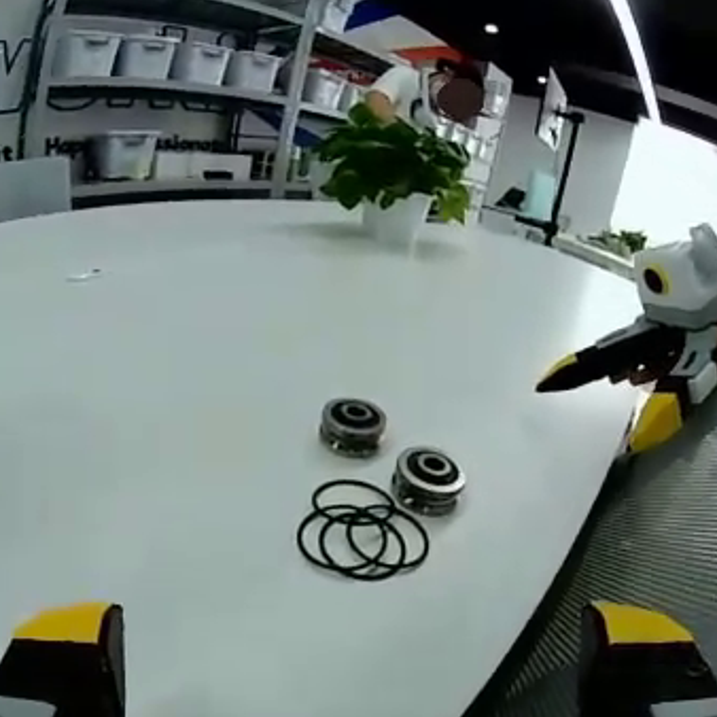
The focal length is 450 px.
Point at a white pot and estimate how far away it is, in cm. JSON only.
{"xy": [395, 223], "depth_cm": 91.6}
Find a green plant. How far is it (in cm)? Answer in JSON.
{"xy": [395, 160], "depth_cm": 81.6}
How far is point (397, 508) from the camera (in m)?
0.246
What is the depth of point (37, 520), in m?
0.175
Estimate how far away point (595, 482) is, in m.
0.305
